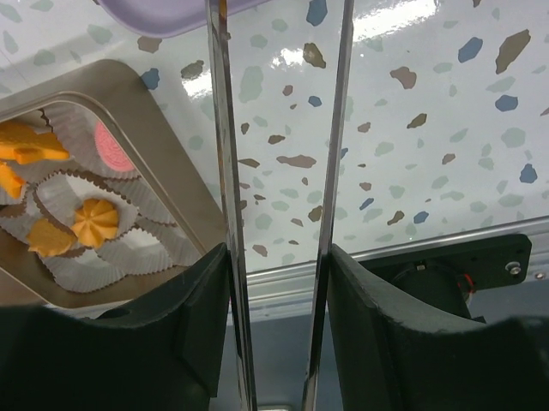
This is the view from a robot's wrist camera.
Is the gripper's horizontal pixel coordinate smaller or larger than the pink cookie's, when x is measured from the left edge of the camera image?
larger

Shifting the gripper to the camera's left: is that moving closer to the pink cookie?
yes

